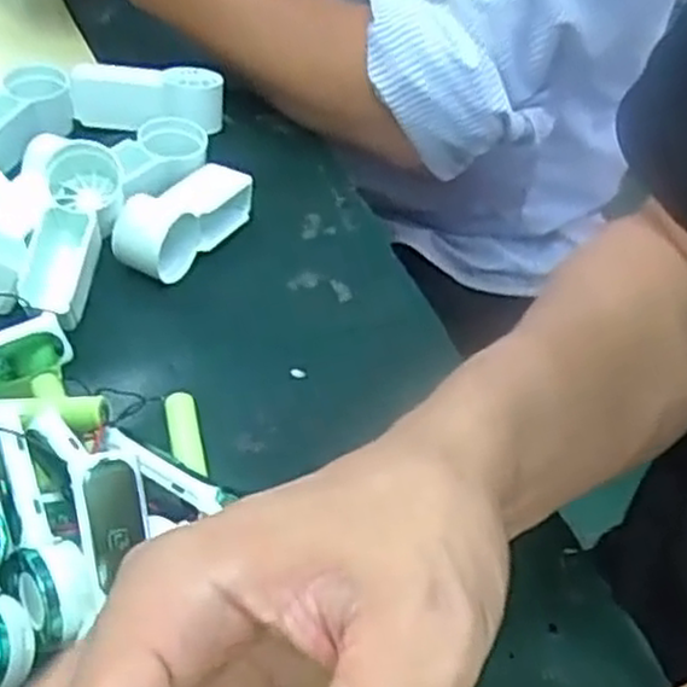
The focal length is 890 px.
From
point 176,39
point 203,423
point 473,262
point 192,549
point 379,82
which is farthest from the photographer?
point 473,262

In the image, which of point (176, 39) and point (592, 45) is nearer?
point (592, 45)

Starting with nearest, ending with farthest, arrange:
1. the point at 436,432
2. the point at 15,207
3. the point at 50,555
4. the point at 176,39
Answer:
the point at 436,432, the point at 50,555, the point at 15,207, the point at 176,39

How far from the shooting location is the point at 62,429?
332 mm

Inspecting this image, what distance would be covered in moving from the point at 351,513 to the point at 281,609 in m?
0.026

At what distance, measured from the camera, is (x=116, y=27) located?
2.216 ft

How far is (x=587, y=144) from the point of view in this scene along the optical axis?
0.698 meters

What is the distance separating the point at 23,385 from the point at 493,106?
1.039ft

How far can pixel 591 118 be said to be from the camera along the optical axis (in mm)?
679

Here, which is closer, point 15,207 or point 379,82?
point 15,207

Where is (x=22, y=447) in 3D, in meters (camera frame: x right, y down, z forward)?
(-0.119, 0.039, 0.327)

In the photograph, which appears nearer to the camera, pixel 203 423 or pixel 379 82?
pixel 203 423

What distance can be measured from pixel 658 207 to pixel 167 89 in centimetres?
33.0

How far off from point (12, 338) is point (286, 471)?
0.135 m

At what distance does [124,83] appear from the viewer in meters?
0.562

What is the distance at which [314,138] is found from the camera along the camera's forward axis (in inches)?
23.96

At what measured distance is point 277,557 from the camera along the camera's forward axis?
187 mm

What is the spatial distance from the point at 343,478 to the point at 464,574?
39mm

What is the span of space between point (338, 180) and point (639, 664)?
349 millimetres

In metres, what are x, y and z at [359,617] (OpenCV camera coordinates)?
(0.003, 0.056, 0.179)

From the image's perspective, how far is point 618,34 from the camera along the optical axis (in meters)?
0.541

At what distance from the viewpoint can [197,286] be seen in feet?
1.590

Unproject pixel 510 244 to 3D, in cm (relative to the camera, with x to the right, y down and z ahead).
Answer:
(13.9, -8.2, 76.4)
